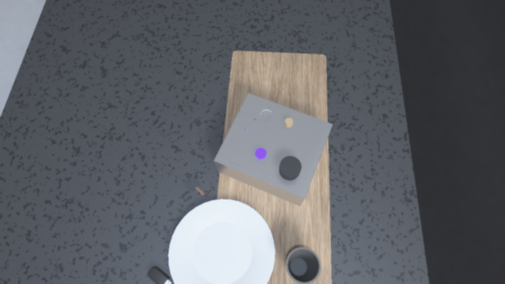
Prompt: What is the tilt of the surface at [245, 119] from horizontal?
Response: 0 deg.

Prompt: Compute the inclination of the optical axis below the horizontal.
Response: 67 deg.

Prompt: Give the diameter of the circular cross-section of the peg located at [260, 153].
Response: 24mm.

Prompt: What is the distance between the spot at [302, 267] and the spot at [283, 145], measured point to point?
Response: 249mm.

